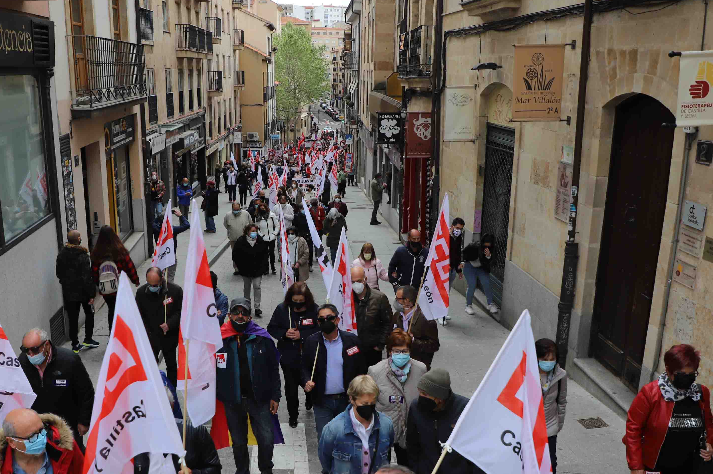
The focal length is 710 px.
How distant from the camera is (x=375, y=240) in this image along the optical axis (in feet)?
73.0

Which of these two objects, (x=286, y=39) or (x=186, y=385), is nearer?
(x=186, y=385)

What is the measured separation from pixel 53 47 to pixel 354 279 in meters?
6.16

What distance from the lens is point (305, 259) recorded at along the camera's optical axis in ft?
44.6

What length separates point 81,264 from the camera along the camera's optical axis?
32.8 feet

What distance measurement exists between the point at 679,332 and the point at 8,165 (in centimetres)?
851

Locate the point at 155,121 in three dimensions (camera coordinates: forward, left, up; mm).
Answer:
(23020, 6539, 3742)

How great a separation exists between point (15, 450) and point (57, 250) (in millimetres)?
7770

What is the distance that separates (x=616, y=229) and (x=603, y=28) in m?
2.47

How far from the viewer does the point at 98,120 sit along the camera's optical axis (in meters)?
14.2

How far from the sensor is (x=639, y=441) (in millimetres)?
5239

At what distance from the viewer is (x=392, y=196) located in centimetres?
2652

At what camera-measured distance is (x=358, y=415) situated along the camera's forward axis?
16.4 ft

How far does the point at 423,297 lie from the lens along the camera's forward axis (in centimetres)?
870

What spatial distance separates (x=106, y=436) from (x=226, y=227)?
461 inches

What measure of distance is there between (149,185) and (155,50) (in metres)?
6.91

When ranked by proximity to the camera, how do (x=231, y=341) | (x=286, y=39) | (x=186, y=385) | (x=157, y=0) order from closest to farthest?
(x=186, y=385), (x=231, y=341), (x=157, y=0), (x=286, y=39)

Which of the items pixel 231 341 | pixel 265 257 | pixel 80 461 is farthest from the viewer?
pixel 265 257

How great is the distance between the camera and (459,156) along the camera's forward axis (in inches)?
614

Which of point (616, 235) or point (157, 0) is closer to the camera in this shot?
point (616, 235)

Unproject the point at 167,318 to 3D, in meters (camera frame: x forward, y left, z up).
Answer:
(8.17, 2.21, -0.95)

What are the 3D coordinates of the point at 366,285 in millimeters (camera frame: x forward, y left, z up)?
(8219, -105, -557)

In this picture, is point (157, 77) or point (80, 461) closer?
point (80, 461)
